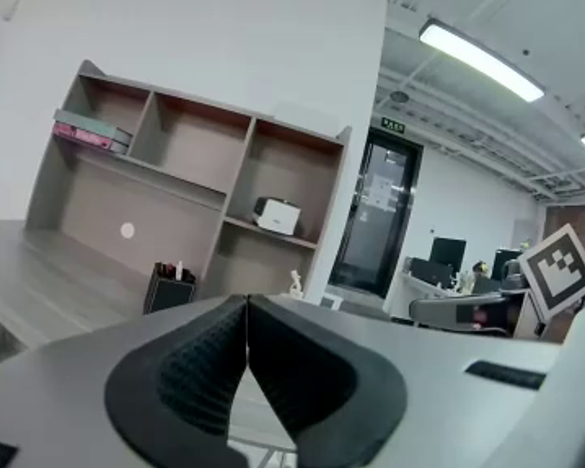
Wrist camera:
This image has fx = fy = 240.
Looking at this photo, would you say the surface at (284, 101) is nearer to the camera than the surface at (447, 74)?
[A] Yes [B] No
A
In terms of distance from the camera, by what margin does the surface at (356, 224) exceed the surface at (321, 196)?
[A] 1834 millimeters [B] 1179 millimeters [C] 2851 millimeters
C
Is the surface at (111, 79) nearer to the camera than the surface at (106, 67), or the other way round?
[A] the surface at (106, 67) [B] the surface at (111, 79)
B
